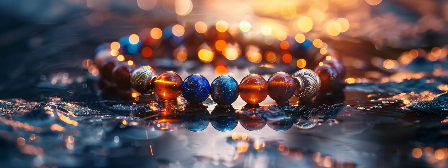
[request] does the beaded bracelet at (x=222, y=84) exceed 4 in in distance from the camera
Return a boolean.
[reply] true
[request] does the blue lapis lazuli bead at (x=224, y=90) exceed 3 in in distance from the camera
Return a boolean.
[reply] true
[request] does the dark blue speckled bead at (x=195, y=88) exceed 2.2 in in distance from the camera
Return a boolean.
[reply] true
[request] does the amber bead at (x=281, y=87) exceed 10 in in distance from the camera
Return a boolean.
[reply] false
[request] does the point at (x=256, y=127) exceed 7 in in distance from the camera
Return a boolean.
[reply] false
